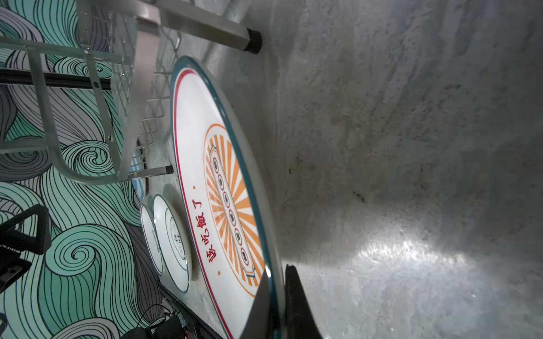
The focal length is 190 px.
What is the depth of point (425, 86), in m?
0.092
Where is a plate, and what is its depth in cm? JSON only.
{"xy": [174, 243], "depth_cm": 44.9}
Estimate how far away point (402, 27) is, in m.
0.095
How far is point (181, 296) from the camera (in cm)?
51.1
